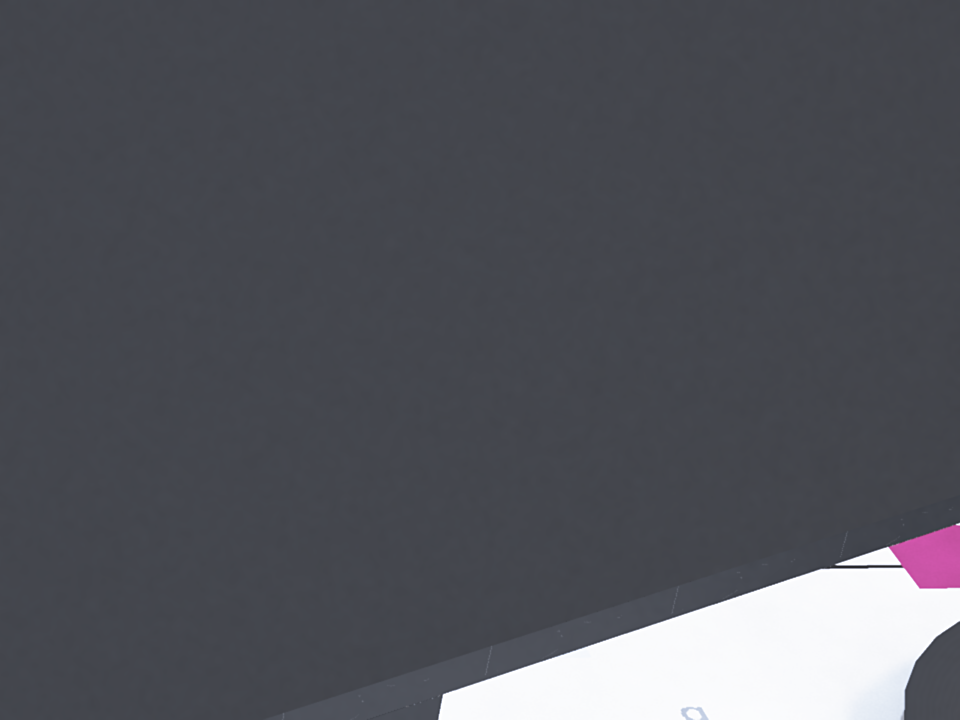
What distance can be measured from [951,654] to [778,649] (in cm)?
6.2

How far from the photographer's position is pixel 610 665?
1110mm

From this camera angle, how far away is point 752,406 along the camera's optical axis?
2.732 ft

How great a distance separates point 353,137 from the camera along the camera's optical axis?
0.689m

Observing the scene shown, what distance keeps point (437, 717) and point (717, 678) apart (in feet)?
1.017

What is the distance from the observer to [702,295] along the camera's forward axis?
797 millimetres

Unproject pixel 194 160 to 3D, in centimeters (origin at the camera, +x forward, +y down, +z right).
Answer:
(66.1, -4.2, -6.0)

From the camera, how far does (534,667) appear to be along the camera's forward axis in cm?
110.1

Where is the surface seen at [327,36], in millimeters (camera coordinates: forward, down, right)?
(670, -68, -32)

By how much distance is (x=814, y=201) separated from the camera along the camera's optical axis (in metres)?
0.810

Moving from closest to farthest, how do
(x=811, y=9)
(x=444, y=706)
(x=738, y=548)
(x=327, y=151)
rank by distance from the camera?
1. (x=327, y=151)
2. (x=811, y=9)
3. (x=738, y=548)
4. (x=444, y=706)

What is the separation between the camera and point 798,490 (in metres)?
0.865

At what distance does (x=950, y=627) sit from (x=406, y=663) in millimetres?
400

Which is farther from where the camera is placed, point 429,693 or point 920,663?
point 920,663

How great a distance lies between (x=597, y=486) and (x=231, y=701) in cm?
11.6

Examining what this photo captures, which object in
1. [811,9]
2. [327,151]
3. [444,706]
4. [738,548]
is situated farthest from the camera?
[444,706]

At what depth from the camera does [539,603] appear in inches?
31.87

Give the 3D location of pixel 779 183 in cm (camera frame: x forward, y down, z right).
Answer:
(79.7, -4.4, 7.5)

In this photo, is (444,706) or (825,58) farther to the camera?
(444,706)

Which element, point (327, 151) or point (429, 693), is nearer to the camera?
point (327, 151)

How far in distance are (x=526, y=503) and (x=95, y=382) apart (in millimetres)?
152

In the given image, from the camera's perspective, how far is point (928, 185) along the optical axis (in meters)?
0.841

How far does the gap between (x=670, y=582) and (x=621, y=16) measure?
0.181 m
